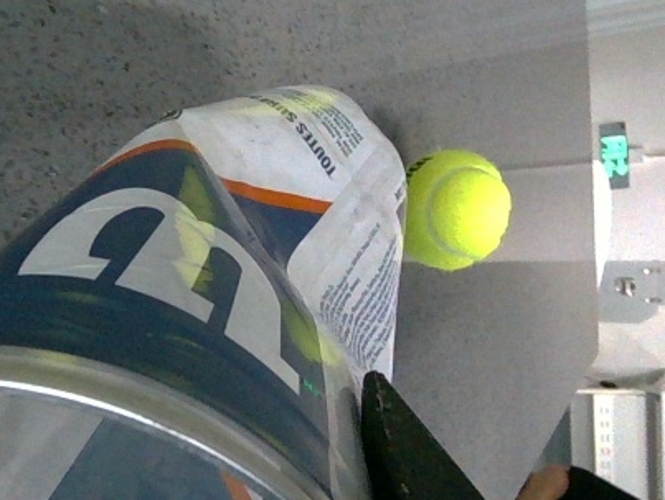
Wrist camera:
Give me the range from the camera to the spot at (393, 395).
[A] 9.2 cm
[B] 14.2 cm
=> [A] 9.2 cm
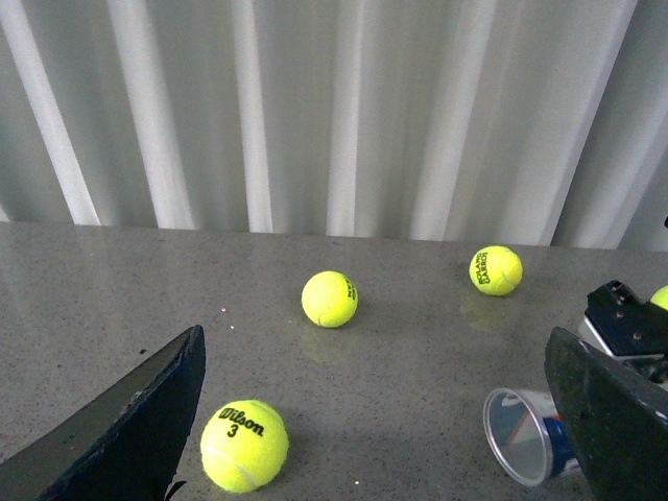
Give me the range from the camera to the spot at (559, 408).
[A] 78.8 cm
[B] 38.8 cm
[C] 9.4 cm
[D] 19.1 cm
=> [C] 9.4 cm
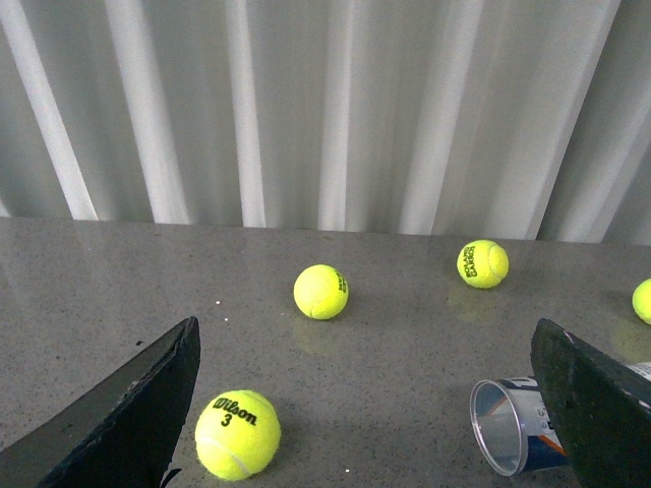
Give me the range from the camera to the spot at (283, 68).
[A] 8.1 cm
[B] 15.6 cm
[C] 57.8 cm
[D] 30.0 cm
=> [C] 57.8 cm
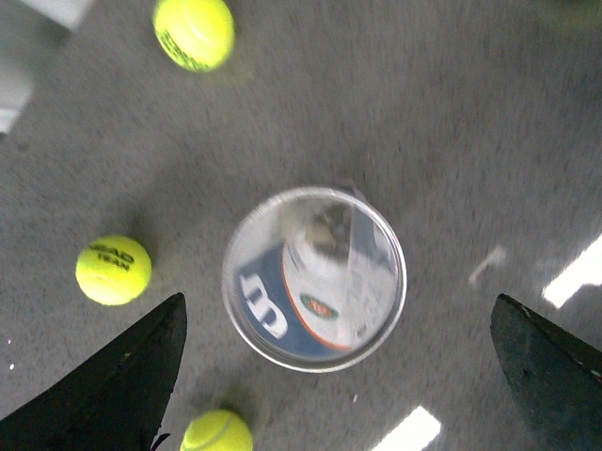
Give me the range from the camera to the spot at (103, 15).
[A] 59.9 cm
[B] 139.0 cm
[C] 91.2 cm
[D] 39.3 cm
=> [D] 39.3 cm
